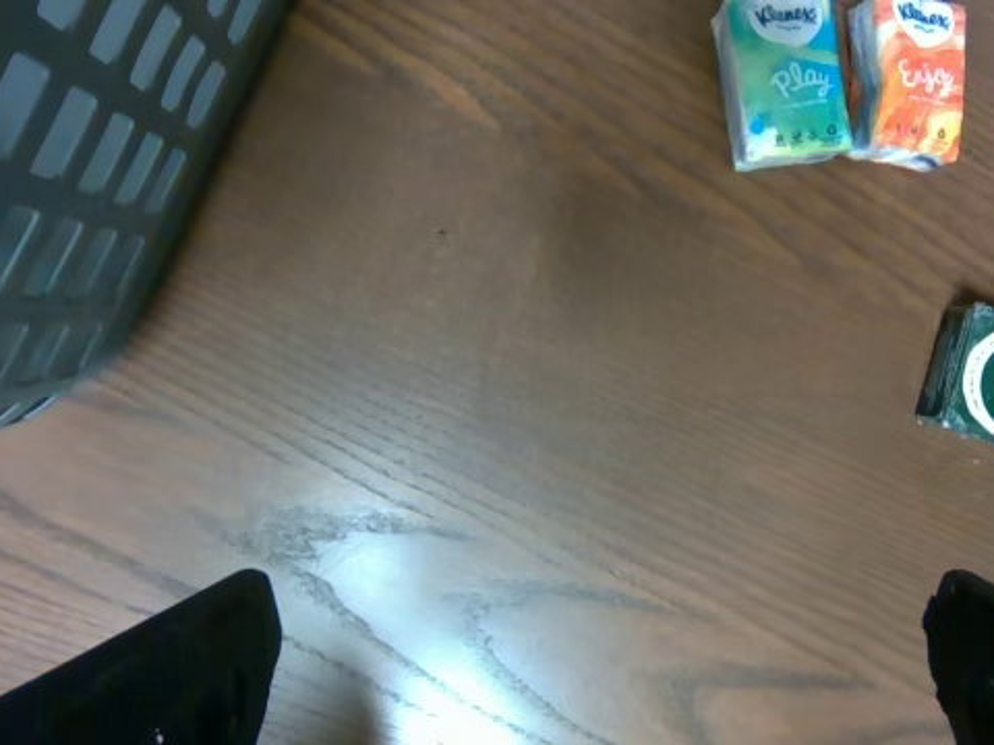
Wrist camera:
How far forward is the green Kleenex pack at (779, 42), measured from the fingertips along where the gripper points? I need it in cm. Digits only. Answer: 26.4
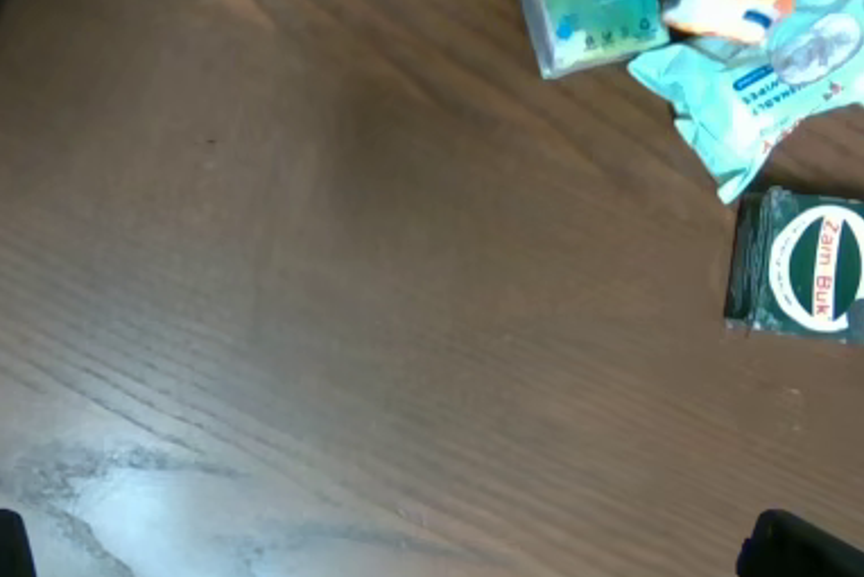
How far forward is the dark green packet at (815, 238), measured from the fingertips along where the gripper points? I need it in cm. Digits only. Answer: 23.0
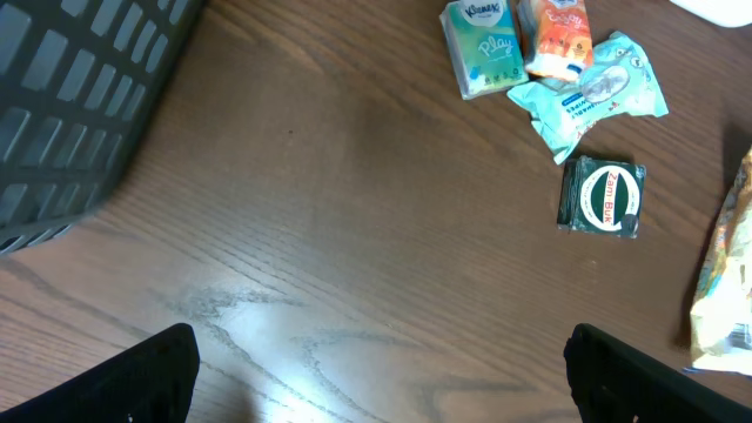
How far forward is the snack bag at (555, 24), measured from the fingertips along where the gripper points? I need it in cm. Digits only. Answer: 25.2
